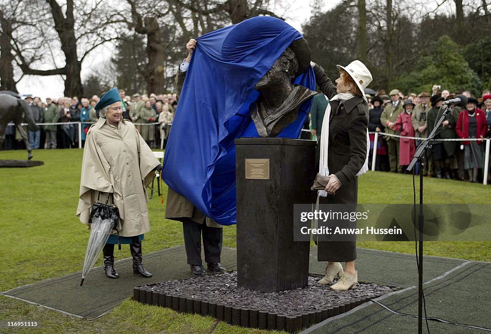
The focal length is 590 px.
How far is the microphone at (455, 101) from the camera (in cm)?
407.8
